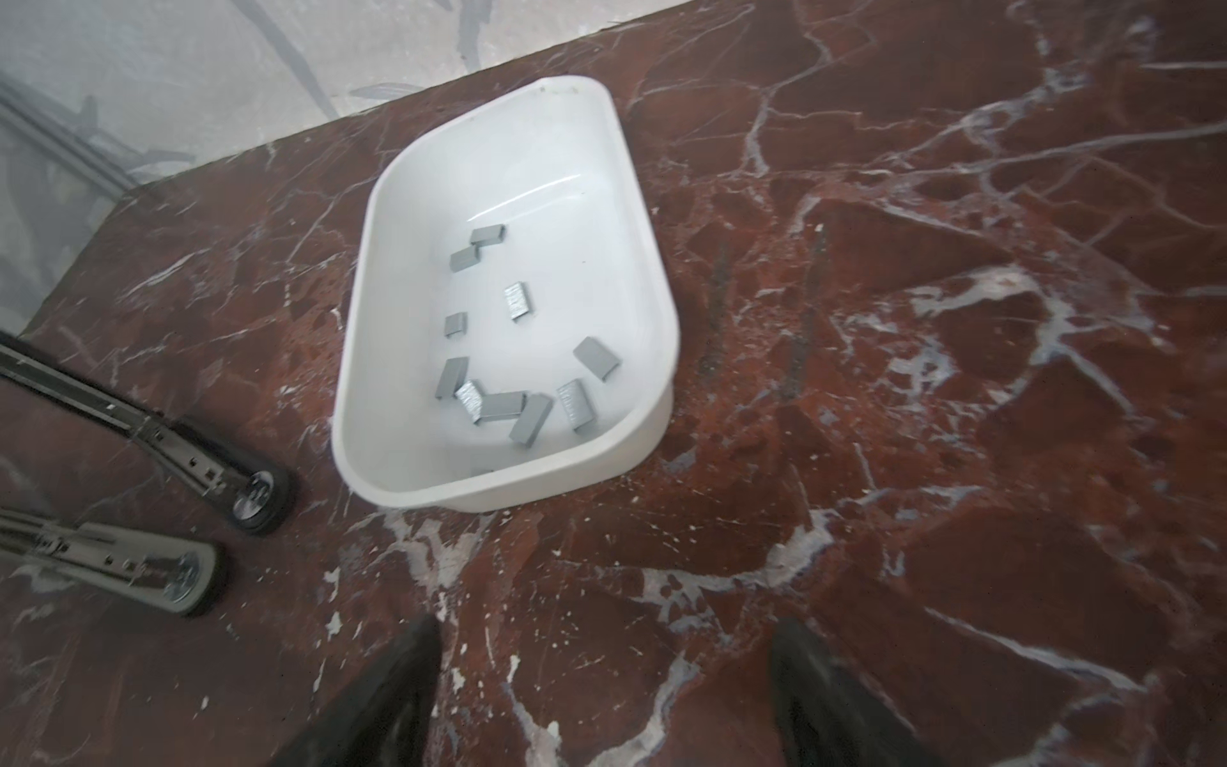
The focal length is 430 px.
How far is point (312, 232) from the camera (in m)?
0.414
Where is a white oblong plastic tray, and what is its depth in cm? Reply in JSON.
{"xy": [372, 218], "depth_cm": 27.2}
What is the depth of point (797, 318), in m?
0.228
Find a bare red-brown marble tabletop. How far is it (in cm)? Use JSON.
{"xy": [931, 464], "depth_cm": 18.2}
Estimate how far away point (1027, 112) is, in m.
0.241
